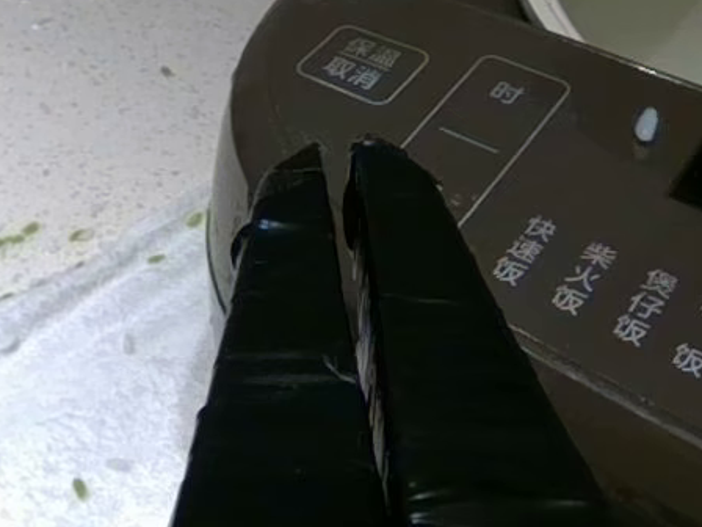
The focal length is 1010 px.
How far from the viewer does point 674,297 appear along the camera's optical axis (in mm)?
165

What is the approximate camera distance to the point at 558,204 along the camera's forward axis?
178mm

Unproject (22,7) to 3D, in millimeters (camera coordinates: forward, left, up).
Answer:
(557, 189, 147)

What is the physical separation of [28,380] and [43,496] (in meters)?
0.05

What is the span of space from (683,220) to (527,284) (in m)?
0.03

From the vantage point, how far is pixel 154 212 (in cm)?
43.3

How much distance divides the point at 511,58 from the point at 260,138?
0.05 meters

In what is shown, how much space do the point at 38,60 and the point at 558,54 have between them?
15.26 inches

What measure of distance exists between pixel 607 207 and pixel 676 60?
250 mm

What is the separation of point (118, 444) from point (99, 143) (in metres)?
0.18

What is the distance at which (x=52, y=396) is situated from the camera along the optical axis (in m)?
0.37

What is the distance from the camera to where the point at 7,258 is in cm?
42.0

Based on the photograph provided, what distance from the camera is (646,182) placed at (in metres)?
0.18

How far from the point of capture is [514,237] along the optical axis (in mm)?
174

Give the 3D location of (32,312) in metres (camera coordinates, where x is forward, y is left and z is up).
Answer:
(0.391, 0.127, -0.020)

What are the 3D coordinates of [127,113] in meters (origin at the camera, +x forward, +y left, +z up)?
(0.495, 0.113, 0.075)

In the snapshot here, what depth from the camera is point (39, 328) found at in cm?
38.7

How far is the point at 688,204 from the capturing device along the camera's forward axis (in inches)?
6.98
